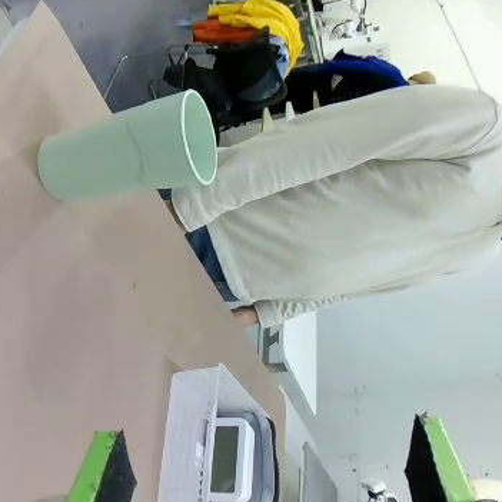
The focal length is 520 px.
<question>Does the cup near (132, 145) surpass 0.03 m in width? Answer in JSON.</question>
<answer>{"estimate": true}</answer>
